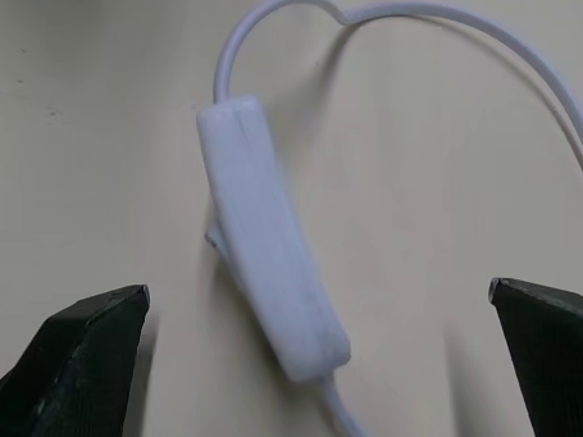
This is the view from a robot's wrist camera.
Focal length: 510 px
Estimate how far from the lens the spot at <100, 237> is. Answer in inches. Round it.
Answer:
That's 4 in.
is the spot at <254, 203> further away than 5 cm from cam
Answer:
yes
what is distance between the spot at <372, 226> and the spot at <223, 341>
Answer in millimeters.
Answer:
Looks like 52 mm.
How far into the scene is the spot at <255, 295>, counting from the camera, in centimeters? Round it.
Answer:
Maybe 9 cm.
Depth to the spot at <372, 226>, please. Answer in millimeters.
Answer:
I'd estimate 137 mm.
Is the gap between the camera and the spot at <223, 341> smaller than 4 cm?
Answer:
no
